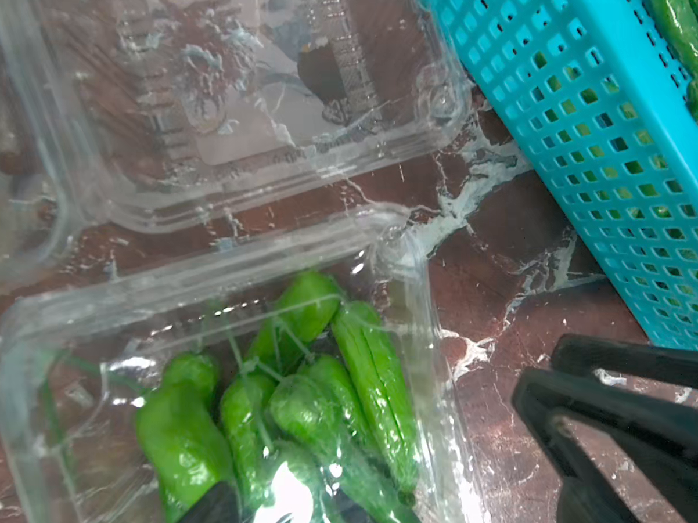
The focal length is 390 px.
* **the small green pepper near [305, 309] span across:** 2 centimeters
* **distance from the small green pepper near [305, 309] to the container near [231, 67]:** 11 centimeters
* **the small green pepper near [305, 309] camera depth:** 16 centimeters
